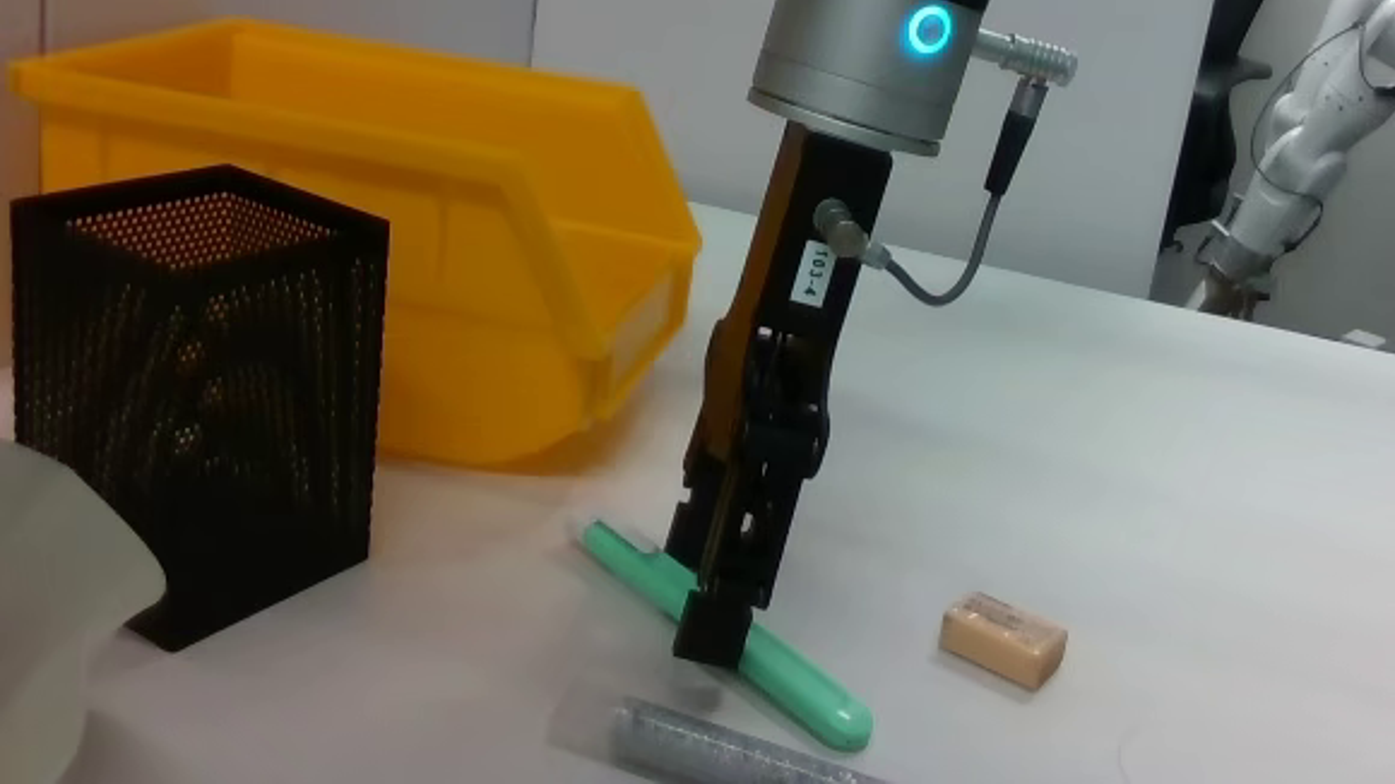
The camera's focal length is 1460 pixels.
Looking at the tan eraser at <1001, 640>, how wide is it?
2.1 cm

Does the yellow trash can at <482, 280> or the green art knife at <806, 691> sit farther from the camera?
the yellow trash can

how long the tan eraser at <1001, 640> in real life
3.6 cm

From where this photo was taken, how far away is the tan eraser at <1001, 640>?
43.4 cm

